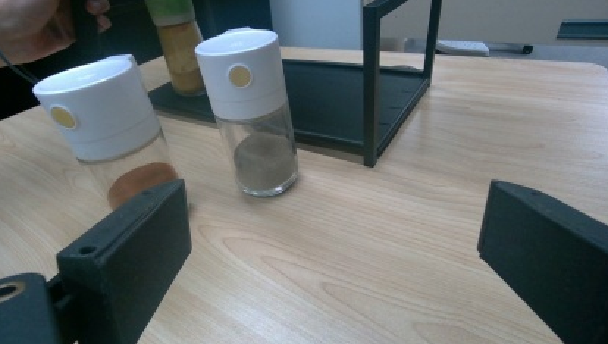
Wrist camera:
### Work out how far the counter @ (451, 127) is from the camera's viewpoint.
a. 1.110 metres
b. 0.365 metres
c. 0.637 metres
b

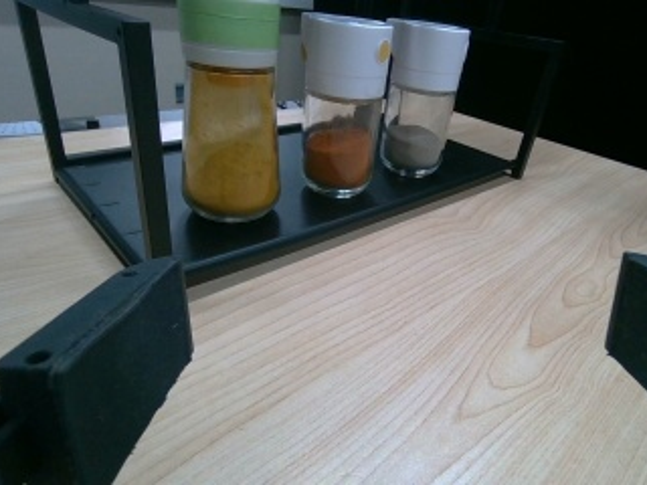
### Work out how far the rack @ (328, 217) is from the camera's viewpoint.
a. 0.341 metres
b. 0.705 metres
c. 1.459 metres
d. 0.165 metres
a

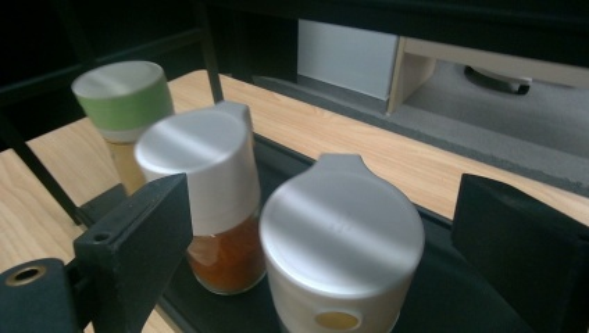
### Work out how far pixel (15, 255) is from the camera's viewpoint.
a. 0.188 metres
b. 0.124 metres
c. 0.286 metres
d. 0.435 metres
c

